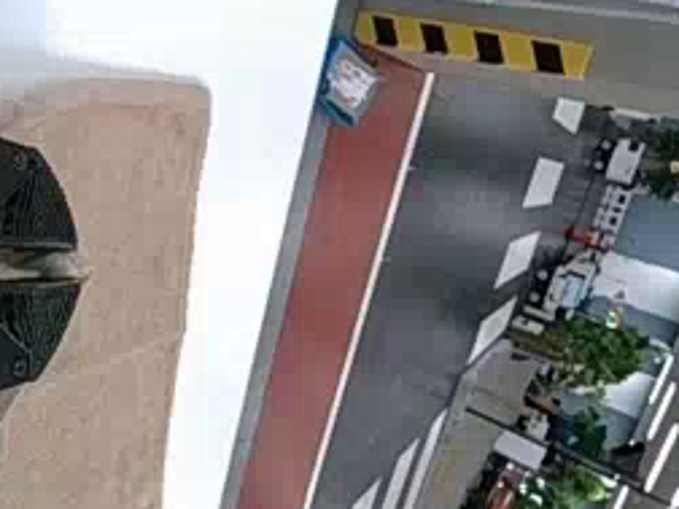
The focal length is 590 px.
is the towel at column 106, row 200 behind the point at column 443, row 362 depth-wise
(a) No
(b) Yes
(a)

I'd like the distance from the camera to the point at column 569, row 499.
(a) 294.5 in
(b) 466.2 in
(b)

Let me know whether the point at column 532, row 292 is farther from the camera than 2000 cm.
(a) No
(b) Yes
(a)

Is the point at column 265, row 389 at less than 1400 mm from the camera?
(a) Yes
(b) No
(b)

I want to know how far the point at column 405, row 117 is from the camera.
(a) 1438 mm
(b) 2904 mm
(b)

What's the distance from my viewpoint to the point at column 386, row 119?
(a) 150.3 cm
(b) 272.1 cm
(b)

